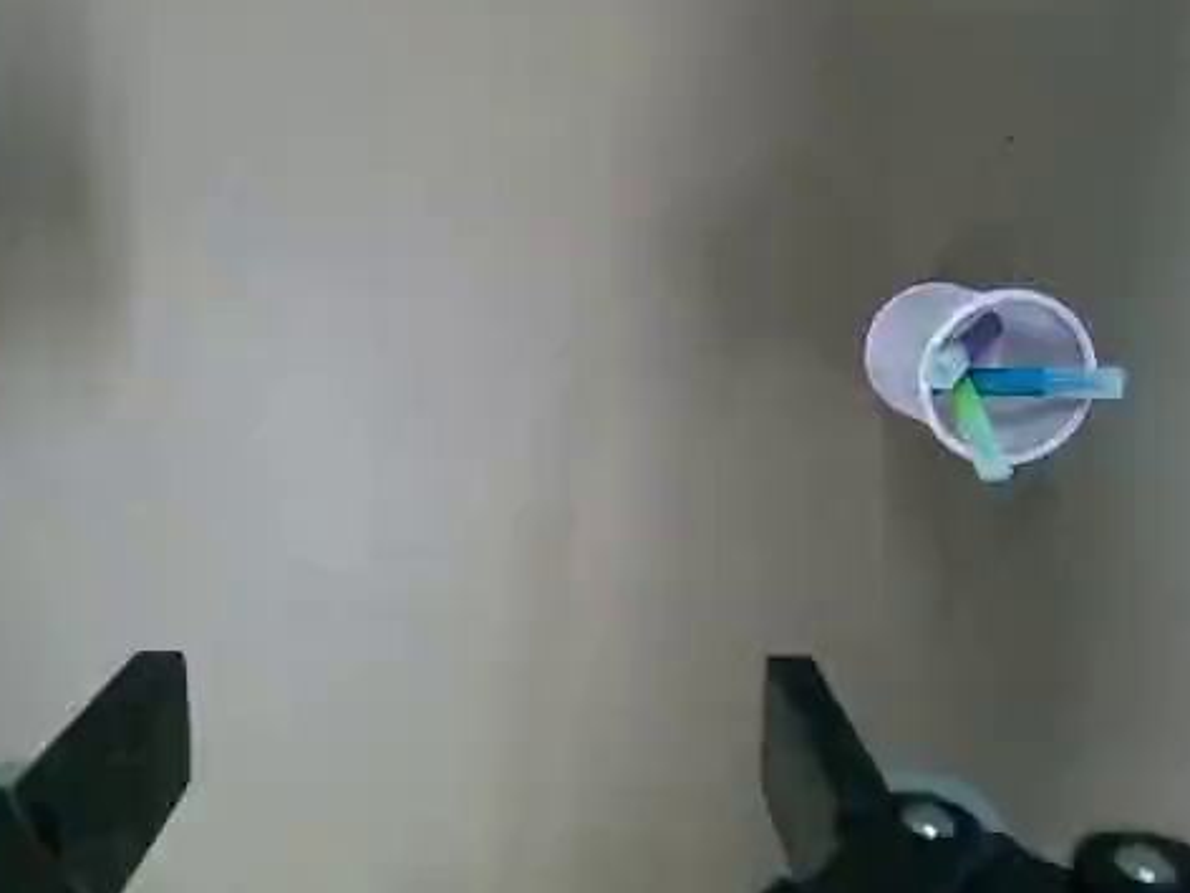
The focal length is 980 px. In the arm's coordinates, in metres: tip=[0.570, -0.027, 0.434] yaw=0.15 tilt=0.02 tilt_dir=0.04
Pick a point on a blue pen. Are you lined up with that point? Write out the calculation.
Blue pen: at (1034, 379)
Where the gripper would land: (521, 343)
Offset right in the picture ≈ 0.267 m
Offset up in the picture ≈ -0.010 m
Picture right, in the arm's axes = (cos(yaw), sin(yaw)) = (cos(0.15), sin(0.15)) = (0.989, 0.149)
Picture up, in the arm's axes = (-sin(yaw), cos(yaw)) = (-0.149, 0.989)
Move = offset right * picture right + offset up * picture up = 0.267 * (0.989, 0.149) + (-0.010) * (-0.149, 0.989) = (0.266, 0.030) m
Target = tip + move = (0.570, -0.027) + (0.266, 0.030) = (0.836, 0.003) m
Distance to move = sqrt(0.266^2 + 0.030^2) = 0.268 m
Lined up (within 0.02 m)? 0.268 >= 0.02, so no
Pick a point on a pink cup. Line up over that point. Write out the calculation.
Pink cup: at (906, 356)
Where the gripper would land: (521, 343)
Offset right in the picture ≈ 0.208 m
Offset up in the picture ≈ -0.001 m
Picture right, in the arm's axes = (cos(yaw), sin(yaw)) = (cos(0.15), sin(0.15)) = (0.989, 0.149)
Picture up, in the arm's axes = (-sin(yaw), cos(yaw)) = (-0.149, 0.989)
Move = offset right * picture right + offset up * picture up = 0.208 * (0.989, 0.149) + (-0.001) * (-0.149, 0.989) = (0.206, 0.030) m
Target = tip + move = (0.570, -0.027) + (0.206, 0.030) = (0.776, 0.003) m
Distance to move = sqrt(0.206^2 + 0.030^2) = 0.208 m
Lined up already (within 0.02 m)? 0.208 >= 0.02, so no
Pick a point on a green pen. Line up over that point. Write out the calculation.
Green pen: at (976, 422)
Where the gripper would land: (521, 343)
Offset right in the picture ≈ 0.236 m
Offset up in the picture ≈ -0.032 m
Picture right, in the arm's axes = (cos(yaw), sin(yaw)) = (cos(0.15), sin(0.15)) = (0.989, 0.149)
Picture up, in the arm's axes = (-sin(yaw), cos(yaw)) = (-0.149, 0.989)
Move = offset right * picture right + offset up * picture up = 0.236 * (0.989, 0.149) + (-0.032) * (-0.149, 0.989) = (0.238, 0.004) m
Target = tip + move = (0.570, -0.027) + (0.238, 0.004) = (0.808, -0.023) m
Distance to move = sqrt(0.238^2 + 0.004^2) = 0.238 m
Lined up already (within 0.02 m)? 0.238 >= 0.02, so no
